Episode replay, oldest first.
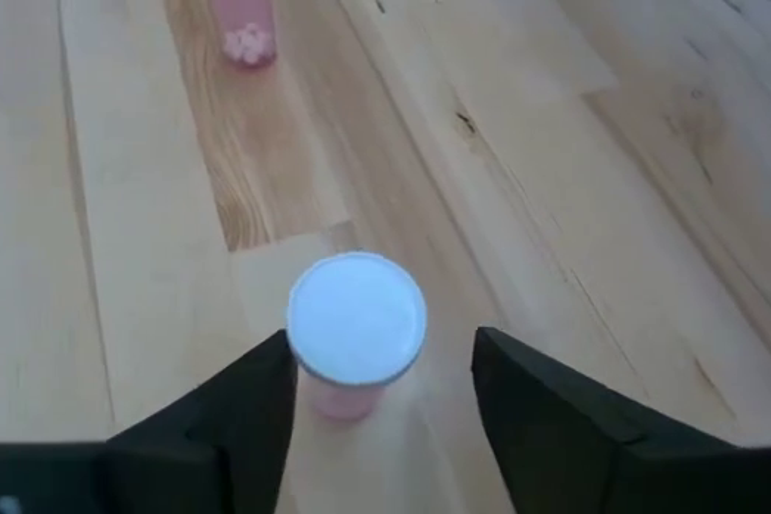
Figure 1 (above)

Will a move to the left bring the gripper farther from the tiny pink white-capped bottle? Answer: no
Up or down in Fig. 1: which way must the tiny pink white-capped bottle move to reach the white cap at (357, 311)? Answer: down
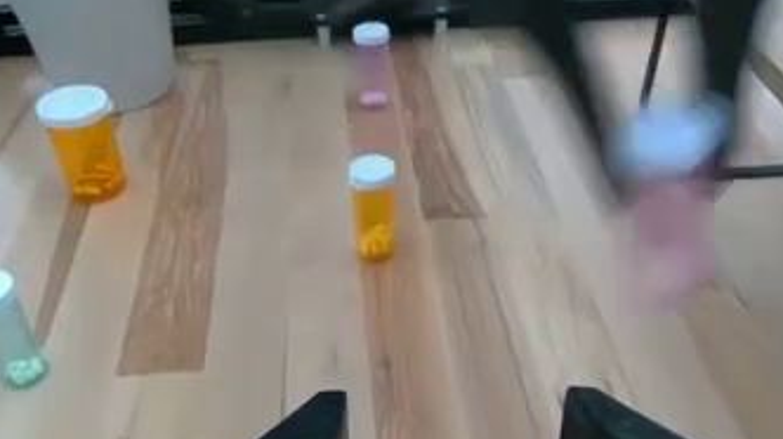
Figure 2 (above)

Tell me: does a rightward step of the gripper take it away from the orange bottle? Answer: yes
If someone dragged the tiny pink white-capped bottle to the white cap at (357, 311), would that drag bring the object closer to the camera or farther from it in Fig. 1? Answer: closer
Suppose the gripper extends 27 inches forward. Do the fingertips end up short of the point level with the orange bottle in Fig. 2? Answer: no
